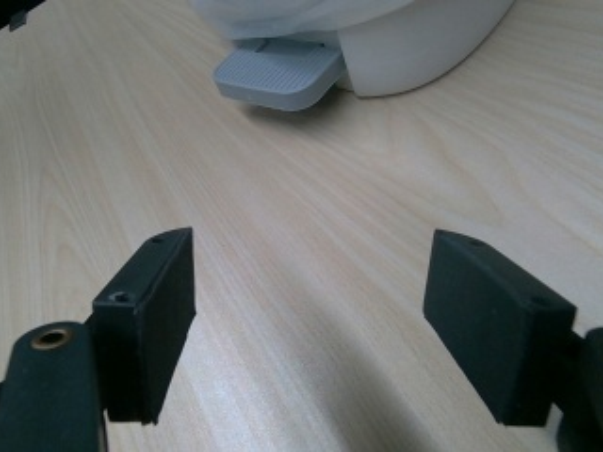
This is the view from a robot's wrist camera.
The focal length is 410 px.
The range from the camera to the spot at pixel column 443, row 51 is 193 mm.
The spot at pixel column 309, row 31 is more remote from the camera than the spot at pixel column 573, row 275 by 42 mm.
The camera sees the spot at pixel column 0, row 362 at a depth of 186 mm.
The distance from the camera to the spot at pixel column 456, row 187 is 171 mm.
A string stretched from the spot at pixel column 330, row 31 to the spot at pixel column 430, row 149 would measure 70 mm.
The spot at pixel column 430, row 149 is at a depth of 186 mm.
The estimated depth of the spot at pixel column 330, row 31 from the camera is 185 mm.
